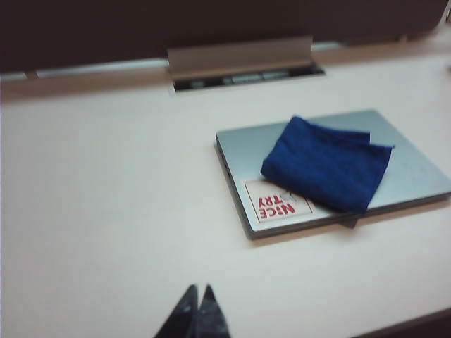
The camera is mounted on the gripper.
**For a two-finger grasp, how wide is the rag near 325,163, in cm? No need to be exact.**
16 cm.

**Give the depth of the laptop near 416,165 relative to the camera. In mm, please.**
512 mm.

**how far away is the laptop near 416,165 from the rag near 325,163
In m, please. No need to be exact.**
0.15 m.

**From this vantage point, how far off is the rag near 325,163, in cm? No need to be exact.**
49 cm.

